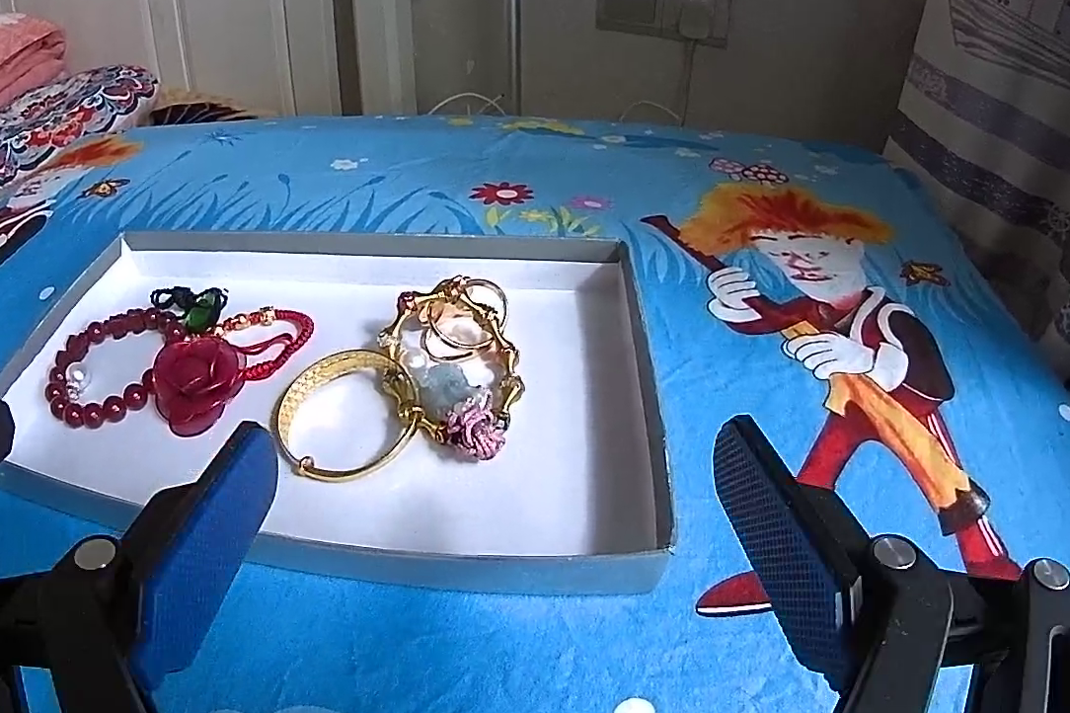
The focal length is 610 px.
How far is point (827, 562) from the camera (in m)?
0.07
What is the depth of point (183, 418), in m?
0.23
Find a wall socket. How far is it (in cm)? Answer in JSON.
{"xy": [639, 1], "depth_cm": 72.2}
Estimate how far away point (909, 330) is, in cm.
28.4
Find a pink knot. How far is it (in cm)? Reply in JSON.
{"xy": [474, 429], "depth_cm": 21.7}
